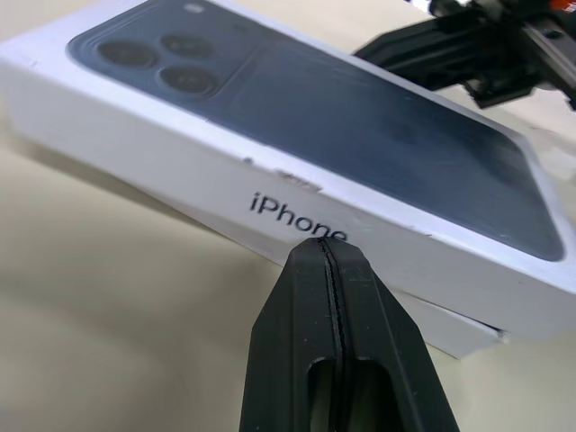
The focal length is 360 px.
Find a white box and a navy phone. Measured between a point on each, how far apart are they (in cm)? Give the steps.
White box: pixel (214, 173), depth ≈ 9.3 cm
Navy phone: pixel (263, 85), depth ≈ 11.8 cm
Offset in the image plane ≈ 3.4 cm
Depth offset = 11.8 - 9.3 = 2.5 cm
Total distance = √(offset in the image plane² + depth offset²) = √(3.4² + 2.5²) = 4.2 cm
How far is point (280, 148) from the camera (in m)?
0.095
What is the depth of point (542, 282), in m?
0.093
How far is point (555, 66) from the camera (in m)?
0.131
